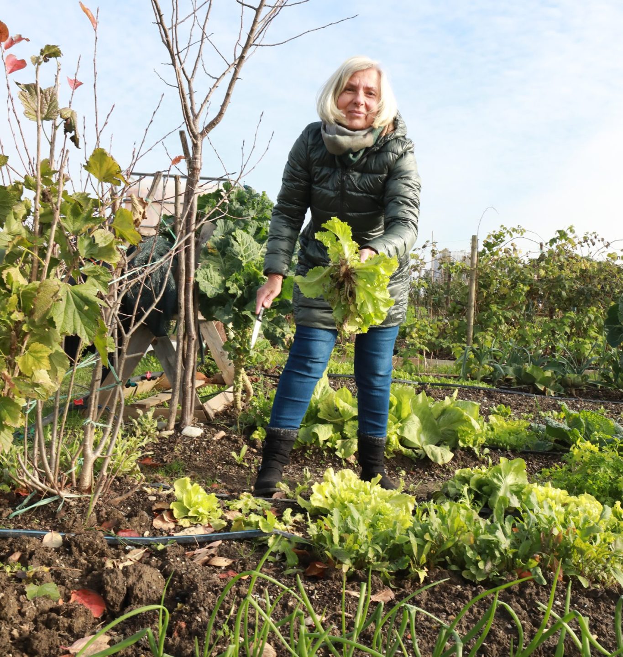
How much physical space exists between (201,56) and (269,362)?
2341 mm

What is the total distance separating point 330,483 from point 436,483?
1234mm

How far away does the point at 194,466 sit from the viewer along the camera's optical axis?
357cm

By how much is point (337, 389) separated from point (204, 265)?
1560mm

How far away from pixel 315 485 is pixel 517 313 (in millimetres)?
6378

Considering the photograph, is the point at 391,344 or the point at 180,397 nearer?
the point at 391,344

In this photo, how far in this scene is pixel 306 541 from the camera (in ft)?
7.76

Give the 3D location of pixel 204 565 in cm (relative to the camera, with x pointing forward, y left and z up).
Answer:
(227, 37, -83)

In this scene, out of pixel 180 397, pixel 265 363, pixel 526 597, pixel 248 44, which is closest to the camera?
pixel 526 597

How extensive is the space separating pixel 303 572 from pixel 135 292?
2.68m

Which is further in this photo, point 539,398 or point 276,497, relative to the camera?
point 539,398

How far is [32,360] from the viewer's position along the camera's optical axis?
2051 mm

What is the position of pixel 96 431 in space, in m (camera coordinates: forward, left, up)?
(3.86, 1.27, -0.61)

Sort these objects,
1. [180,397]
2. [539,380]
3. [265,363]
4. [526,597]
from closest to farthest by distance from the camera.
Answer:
[526,597] < [180,397] < [265,363] < [539,380]

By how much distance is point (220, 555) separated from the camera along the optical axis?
2357mm

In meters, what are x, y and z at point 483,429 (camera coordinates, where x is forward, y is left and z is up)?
(4.24, -1.12, -0.66)

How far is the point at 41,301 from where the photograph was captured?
6.62 ft

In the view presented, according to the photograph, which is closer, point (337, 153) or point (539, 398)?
point (337, 153)

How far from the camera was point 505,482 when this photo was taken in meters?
2.76

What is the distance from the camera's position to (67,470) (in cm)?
283

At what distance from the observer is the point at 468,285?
8.57 m

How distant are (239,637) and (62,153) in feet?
5.61

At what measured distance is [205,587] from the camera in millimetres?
2043
